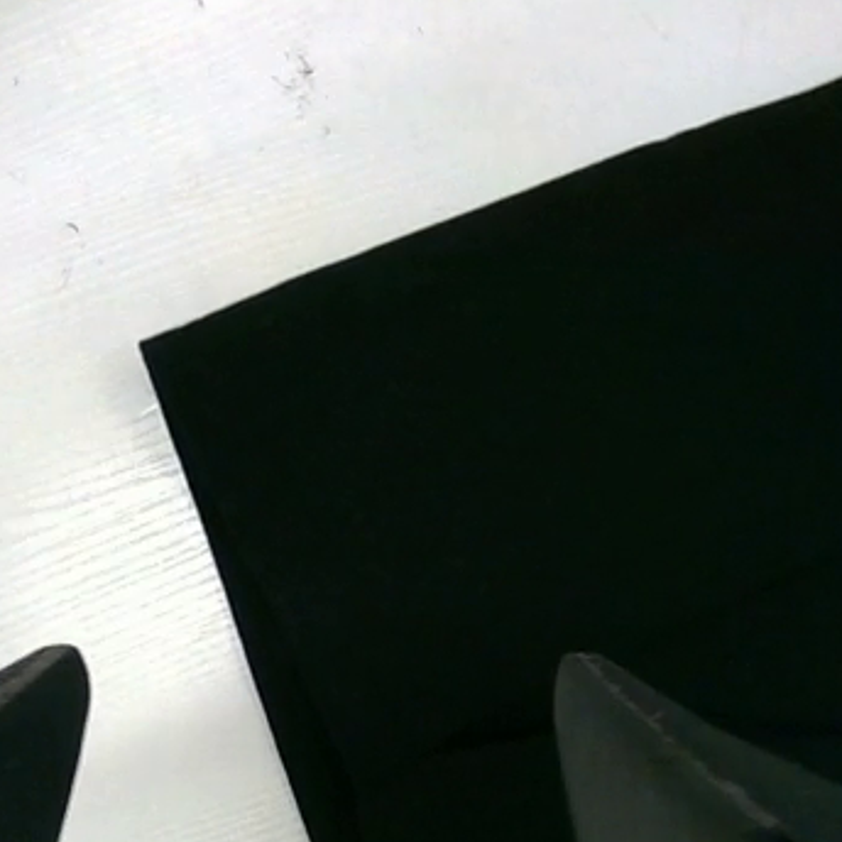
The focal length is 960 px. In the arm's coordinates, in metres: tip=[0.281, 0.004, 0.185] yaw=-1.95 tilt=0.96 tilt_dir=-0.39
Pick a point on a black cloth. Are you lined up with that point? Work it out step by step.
Black cloth: pixel (760, 412)
Going straight down, the gripper lands at: (330, 653)
Gap right in the picture: about 0.142 m
Gap up in the picture: about 0.081 m
Picture right, in the arm's axes = (cos(yaw), sin(yaw)) = (cos(-1.95), sin(-1.95)) = (-0.370, -0.929)
Picture up, in the arm's axes = (-sin(yaw), cos(yaw)) = (0.929, -0.370)
Move = gap right * picture right + gap up * picture up = 0.142 * (-0.370, -0.929) + 0.081 * (0.929, -0.370) = (0.023, -0.162) m
Target = tip + move = (0.281, 0.004) + (0.023, -0.162) = (0.304, -0.158) m
Length of the move = sqrt(0.023^2 + (-0.162)^2) = 0.164 m
Lined up (within 0.02 m)? 0.164 >= 0.02, so no
